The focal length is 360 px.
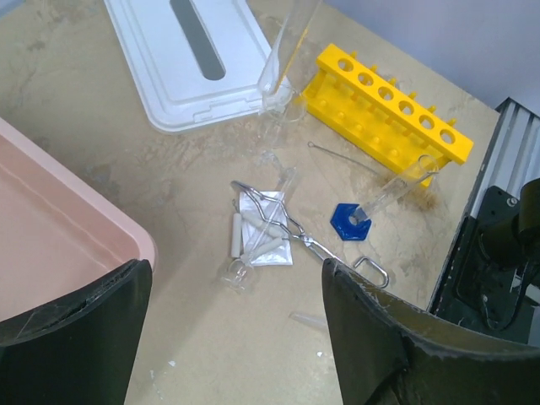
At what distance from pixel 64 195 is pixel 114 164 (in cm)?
14.2

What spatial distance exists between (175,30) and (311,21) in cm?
24.1

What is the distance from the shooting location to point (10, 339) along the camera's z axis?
0.07 m

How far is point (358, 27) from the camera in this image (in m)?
0.65

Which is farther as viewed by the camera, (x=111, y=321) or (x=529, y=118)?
(x=529, y=118)

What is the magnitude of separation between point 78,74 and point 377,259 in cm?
47.2

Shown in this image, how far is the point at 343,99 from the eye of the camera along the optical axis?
0.56 meters

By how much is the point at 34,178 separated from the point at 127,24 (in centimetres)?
29.7

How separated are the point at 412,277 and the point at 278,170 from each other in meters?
0.23

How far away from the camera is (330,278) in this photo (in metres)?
0.13

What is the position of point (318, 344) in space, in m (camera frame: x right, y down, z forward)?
(0.055, 0.164, 0.418)

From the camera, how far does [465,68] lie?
0.65 m

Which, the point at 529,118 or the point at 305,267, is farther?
the point at 529,118

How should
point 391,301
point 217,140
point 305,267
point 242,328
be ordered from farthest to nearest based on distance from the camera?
point 217,140 > point 305,267 > point 242,328 > point 391,301

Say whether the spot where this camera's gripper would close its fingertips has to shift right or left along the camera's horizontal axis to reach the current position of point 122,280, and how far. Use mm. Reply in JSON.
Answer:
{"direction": "left", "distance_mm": 33}

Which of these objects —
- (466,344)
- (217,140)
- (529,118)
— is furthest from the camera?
(529,118)

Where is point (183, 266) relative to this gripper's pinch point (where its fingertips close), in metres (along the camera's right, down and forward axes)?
(-0.086, 0.047, 0.268)

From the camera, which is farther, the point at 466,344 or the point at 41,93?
the point at 41,93

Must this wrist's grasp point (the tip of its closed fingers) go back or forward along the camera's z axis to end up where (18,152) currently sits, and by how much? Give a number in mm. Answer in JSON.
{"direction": "forward", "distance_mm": 141}

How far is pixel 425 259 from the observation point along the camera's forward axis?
497mm

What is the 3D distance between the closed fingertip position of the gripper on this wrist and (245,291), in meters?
0.28

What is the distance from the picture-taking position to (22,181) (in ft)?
1.29

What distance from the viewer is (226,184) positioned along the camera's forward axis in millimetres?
469

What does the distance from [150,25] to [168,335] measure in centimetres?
43.1

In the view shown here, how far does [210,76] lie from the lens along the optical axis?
51.2cm

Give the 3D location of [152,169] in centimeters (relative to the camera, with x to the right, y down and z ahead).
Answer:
(-14.9, -4.2, 45.2)

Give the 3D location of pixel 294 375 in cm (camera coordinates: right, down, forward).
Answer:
(2.6, 19.1, 39.9)
